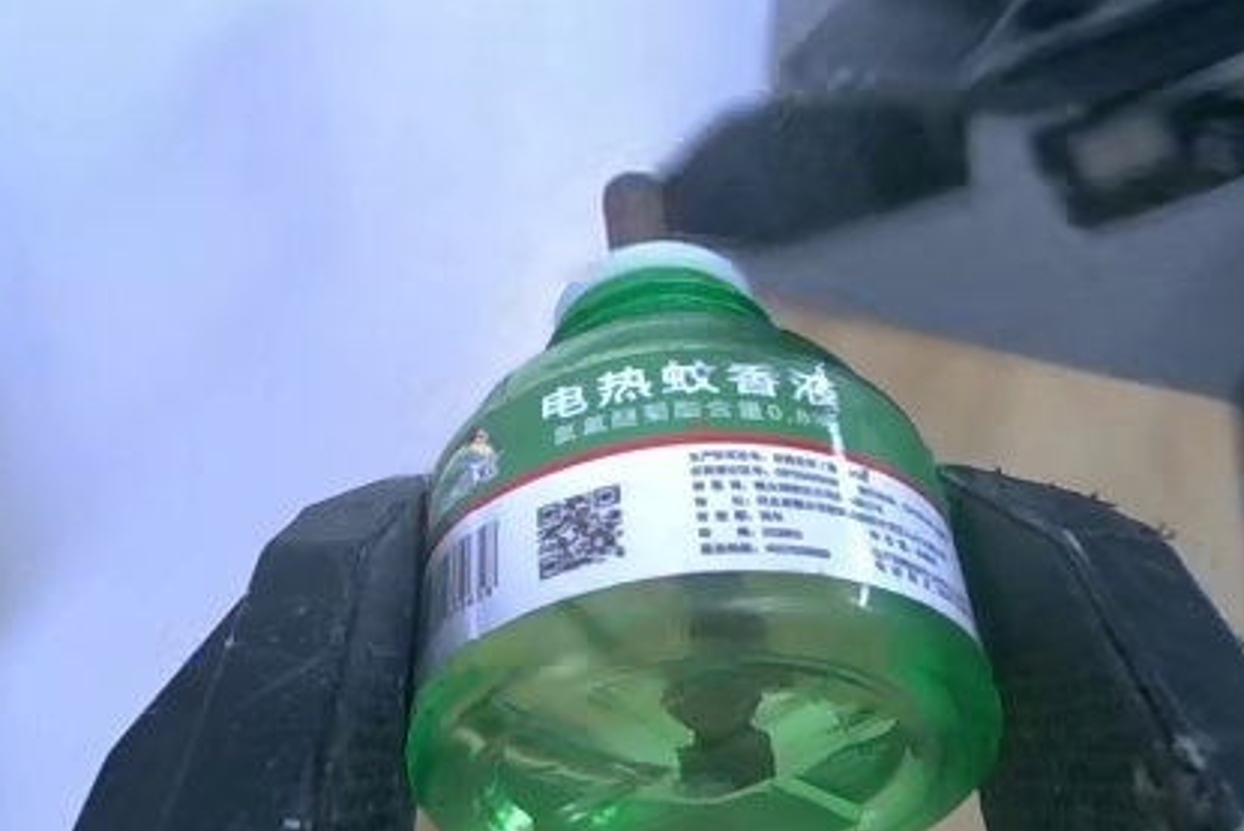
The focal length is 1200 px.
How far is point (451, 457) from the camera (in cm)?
9.0
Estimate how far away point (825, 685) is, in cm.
7.4
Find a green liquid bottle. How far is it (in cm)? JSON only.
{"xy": [696, 610], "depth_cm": 6.9}
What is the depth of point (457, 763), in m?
0.08
